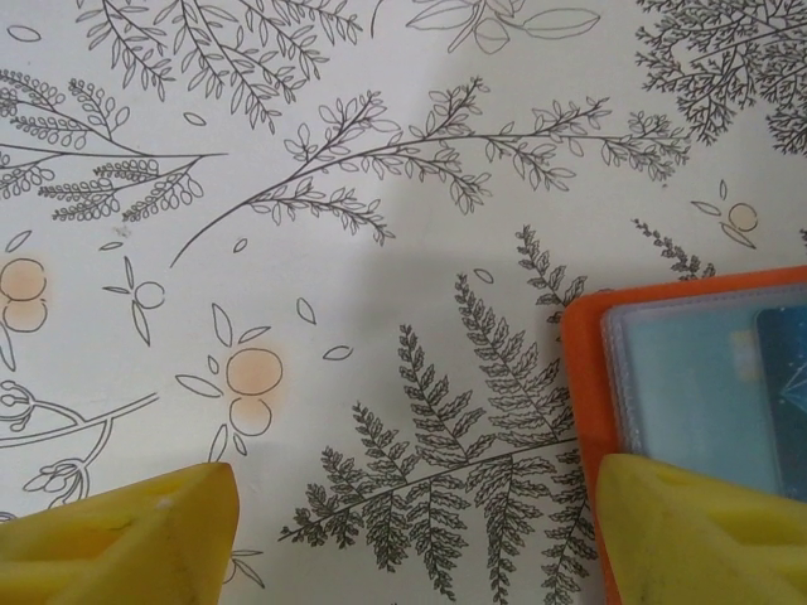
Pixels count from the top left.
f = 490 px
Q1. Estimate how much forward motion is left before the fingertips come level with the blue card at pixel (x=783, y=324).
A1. ~1.0 in

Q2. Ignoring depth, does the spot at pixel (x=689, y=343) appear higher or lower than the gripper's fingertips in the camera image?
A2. Higher

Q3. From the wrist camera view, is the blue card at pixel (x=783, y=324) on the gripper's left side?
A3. No

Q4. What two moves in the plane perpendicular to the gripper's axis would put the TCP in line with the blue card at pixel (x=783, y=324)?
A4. 3.2 in to the right, 0.8 in up

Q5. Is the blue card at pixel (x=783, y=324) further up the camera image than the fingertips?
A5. Yes

